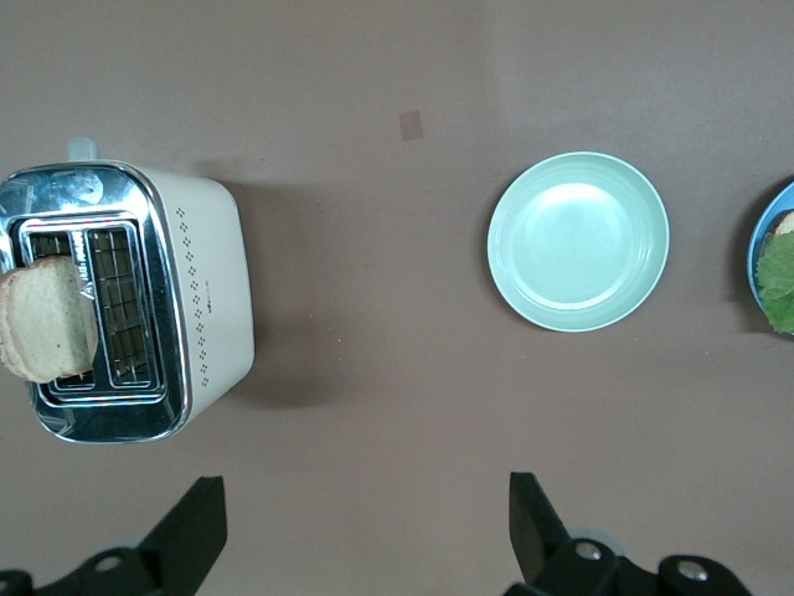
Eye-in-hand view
Question: Where, right or left, would the toaster be in a top-bottom flipped copy of the picture? Answer in JSON.
Answer: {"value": "left"}

Question: If this photo were placed immediately to the right of another photo, would the toaster be closer to the join than to this photo's outer edge? Answer in JSON.
Answer: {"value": "yes"}

